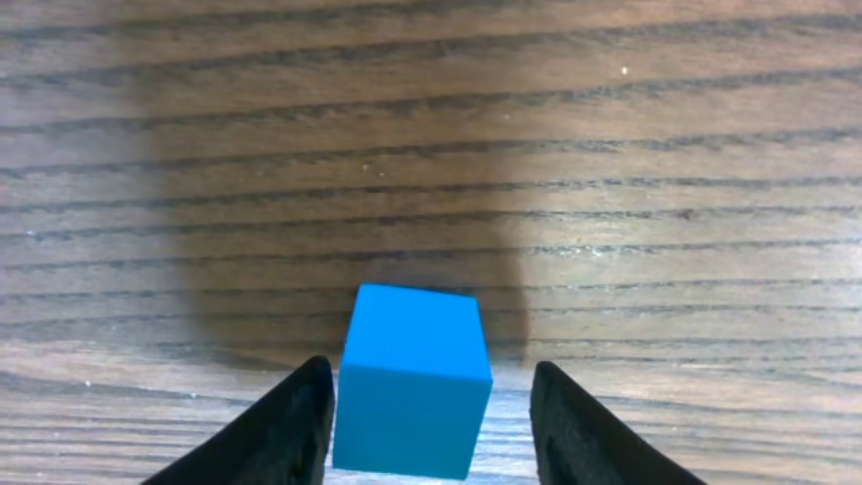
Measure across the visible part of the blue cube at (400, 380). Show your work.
Real size ≈ 2.6 cm
Edge pixels: (339, 373), (489, 392)
Apparent size = √((489 − 339)² + (392 − 373)²) = 151 px
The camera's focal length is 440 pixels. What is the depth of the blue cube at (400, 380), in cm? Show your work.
Distance from the camera = focal length × real size ÷ apparent size = 440 × 2.6 ÷ 151 = 7.6 cm
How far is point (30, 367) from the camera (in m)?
0.104
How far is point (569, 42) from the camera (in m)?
0.078
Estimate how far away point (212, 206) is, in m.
0.089
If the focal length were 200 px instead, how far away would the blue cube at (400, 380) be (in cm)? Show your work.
Distance from the camera = focal length × real size ÷ apparent size = 200 × 2.6 ÷ 151 = 3.4 cm
